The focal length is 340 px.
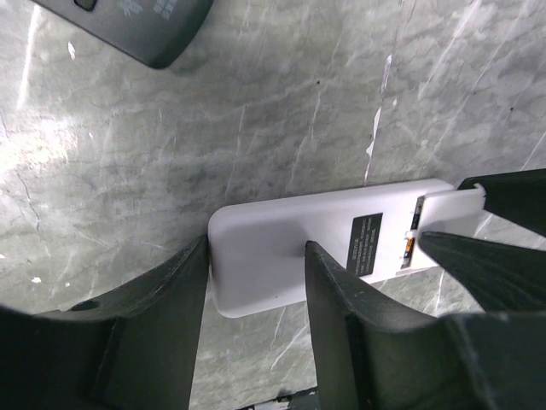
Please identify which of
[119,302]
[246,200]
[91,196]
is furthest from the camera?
[246,200]

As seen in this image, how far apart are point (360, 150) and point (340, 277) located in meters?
0.083

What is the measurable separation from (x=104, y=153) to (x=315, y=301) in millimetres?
94

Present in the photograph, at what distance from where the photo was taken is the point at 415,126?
0.553ft

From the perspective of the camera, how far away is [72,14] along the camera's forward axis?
84 millimetres

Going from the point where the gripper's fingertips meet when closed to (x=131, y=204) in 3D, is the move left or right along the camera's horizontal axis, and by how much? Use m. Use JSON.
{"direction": "left", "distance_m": 0.051}

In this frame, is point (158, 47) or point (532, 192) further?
point (532, 192)

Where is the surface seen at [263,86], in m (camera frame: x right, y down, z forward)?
(-0.003, -0.048, 0.133)

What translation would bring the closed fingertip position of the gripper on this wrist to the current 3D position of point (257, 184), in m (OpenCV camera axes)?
(-0.001, -0.028, 0.001)

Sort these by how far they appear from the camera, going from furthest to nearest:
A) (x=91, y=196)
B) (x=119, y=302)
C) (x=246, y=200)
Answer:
(x=246, y=200), (x=91, y=196), (x=119, y=302)

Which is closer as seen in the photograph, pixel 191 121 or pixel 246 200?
pixel 191 121

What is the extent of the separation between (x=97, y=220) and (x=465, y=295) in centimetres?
25.5

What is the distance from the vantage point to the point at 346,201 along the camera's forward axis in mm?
152

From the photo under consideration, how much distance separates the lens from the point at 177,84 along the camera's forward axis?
0.122m

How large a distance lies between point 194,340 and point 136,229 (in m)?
0.053

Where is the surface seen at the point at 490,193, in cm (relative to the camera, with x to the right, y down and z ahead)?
(11.3, -0.7, 17.1)

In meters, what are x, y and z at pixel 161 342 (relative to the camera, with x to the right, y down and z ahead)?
(-0.027, 0.033, 0.082)

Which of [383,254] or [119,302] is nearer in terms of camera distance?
[119,302]

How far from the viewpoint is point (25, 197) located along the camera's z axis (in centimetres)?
12.0

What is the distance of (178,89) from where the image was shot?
0.123m

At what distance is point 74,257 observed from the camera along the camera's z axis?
0.136 meters

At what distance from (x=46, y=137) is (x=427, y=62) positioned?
163mm

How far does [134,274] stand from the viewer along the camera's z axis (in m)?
0.148

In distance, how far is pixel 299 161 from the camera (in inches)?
6.04

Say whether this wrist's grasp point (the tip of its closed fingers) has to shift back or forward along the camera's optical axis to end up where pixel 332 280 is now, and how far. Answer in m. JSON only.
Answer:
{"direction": "back", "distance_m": 0.053}

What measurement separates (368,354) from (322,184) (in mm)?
115

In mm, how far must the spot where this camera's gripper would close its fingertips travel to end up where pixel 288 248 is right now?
14
